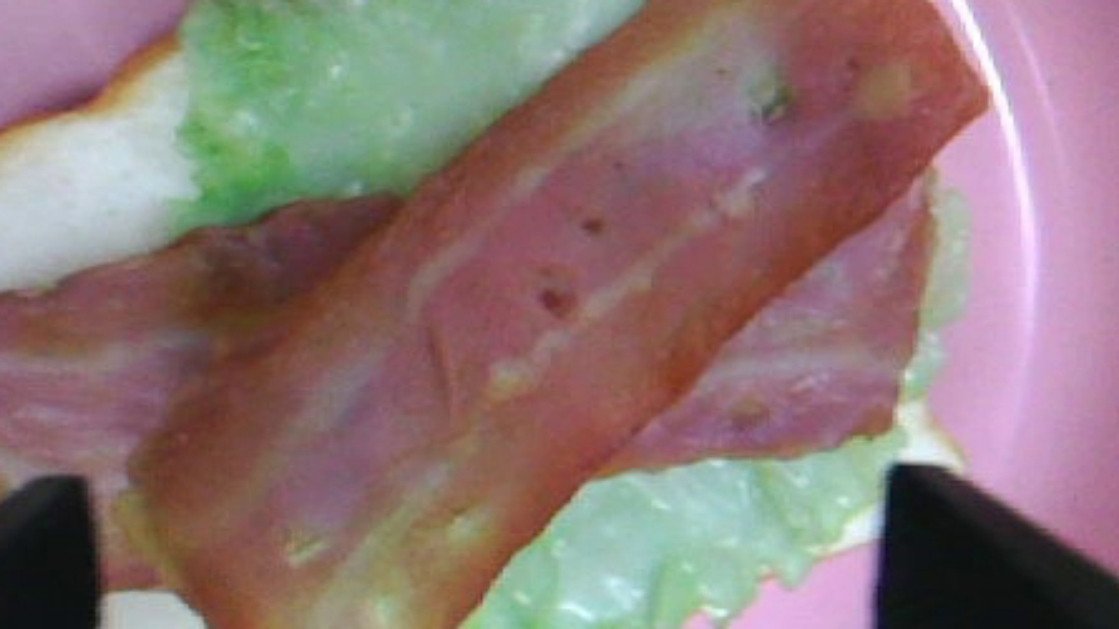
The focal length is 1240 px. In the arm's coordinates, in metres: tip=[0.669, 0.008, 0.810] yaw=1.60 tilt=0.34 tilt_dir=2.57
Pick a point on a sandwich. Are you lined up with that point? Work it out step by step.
Sandwich: pixel (471, 310)
Where the gripper would land: (440, 487)
Error right in the picture: about 0.004 m
Error up in the picture: about 0.020 m
Picture right, in the arm's axes = (cos(yaw), sin(yaw)) = (cos(1.60), sin(1.60)) = (-0.029, 1.000)
Picture up, in the arm's axes = (-sin(yaw), cos(yaw)) = (-1.000, -0.029)
Move = error right * picture right + error up * picture up = 0.004 * (-0.029, 1.000) + 0.020 * (-1.000, -0.029) = (-0.020, 0.003) m
New position = tip + move = (0.669, 0.008) + (-0.020, 0.003) = (0.649, 0.011) m
Length of the move = sqrt((-0.020)^2 + 0.003^2) = 0.02022 m
Lined up (within 0.02 m)? 0.02022 >= 0.02, so no
